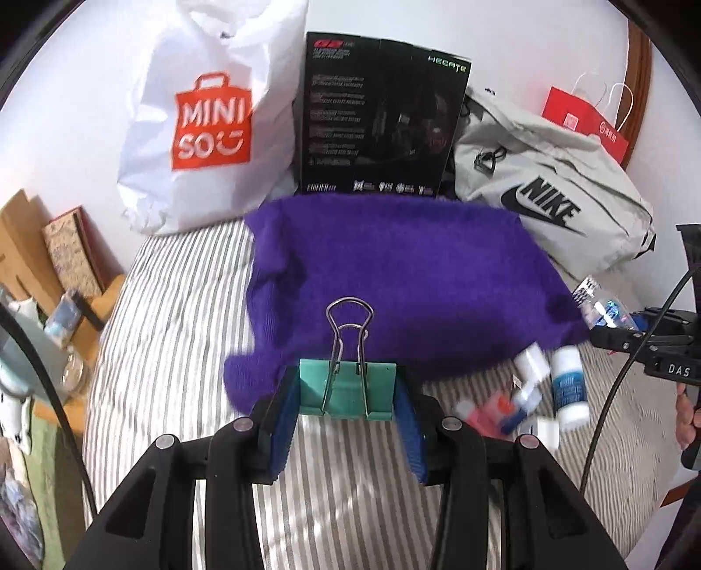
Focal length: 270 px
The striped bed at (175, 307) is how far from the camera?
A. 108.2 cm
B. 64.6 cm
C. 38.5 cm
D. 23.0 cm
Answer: D. 23.0 cm
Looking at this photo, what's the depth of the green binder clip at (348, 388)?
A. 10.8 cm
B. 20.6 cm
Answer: A. 10.8 cm
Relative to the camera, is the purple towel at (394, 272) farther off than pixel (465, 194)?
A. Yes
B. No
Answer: B. No
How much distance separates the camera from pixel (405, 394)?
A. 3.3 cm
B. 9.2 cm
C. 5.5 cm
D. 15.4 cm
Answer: B. 9.2 cm
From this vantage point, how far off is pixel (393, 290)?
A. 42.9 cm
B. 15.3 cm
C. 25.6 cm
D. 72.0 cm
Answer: C. 25.6 cm
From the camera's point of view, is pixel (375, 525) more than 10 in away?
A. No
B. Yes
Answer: A. No
